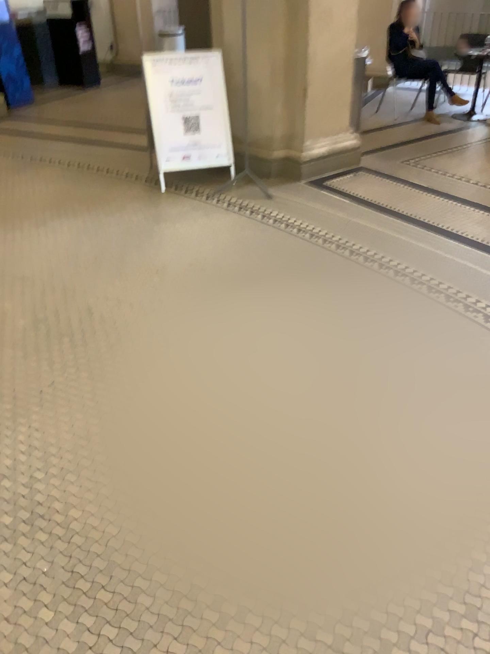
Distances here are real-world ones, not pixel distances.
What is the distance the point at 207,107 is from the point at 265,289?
2.17 metres

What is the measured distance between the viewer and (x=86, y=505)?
1893 mm

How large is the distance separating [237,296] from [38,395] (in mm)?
1205

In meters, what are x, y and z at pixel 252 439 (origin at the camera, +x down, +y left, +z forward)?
(0.45, -0.03, 2.15)

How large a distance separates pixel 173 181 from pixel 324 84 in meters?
1.63

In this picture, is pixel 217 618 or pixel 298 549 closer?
pixel 217 618

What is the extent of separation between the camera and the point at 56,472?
2.02 meters

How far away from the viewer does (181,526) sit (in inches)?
71.7

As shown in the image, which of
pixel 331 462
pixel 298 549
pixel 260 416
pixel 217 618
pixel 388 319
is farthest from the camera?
pixel 388 319

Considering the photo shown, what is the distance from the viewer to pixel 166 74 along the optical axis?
14.5 ft

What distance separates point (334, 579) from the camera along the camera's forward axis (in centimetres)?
164

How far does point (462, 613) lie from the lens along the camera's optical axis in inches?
61.0

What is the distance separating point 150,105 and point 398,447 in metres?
3.58

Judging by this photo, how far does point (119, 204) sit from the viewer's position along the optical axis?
4.31 m

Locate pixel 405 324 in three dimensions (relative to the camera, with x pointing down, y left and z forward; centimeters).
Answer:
(0, -82, 279)

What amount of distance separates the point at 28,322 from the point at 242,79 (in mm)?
2926

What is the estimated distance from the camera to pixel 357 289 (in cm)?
312

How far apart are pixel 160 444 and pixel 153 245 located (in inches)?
73.2

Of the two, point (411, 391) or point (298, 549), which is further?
point (411, 391)

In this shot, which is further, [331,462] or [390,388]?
[390,388]

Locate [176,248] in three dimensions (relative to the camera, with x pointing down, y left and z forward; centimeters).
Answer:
(-52, 47, 363)

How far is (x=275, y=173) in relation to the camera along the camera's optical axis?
4.75 m

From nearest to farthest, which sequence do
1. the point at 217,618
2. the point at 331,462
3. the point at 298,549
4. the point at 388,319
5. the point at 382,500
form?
the point at 217,618
the point at 298,549
the point at 382,500
the point at 331,462
the point at 388,319
